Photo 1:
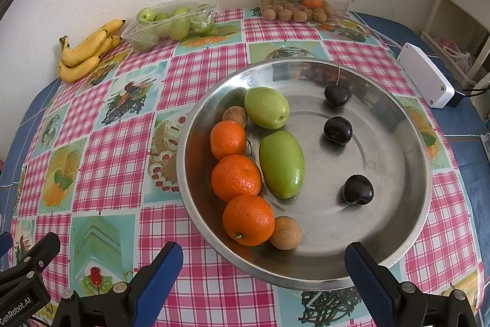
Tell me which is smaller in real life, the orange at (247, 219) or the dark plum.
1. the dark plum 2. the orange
1.
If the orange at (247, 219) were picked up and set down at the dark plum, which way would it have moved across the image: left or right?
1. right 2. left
1.
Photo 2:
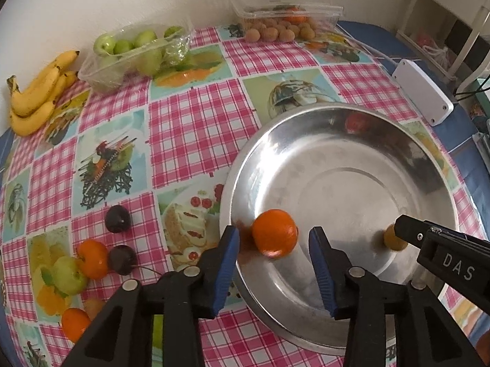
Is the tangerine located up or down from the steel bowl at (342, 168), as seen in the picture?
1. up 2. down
2.
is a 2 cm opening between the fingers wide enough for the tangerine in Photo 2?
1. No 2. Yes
1.
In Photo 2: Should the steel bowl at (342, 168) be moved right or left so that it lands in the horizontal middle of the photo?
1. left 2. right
1.
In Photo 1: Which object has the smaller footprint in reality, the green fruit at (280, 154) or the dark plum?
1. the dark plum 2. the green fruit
1.
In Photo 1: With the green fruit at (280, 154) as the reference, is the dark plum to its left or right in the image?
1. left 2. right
2.
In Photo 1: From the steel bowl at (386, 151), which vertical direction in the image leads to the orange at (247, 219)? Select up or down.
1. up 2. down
2.
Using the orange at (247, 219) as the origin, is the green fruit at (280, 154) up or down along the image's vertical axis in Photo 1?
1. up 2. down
1.
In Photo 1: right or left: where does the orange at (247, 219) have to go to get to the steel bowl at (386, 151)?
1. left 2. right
2.
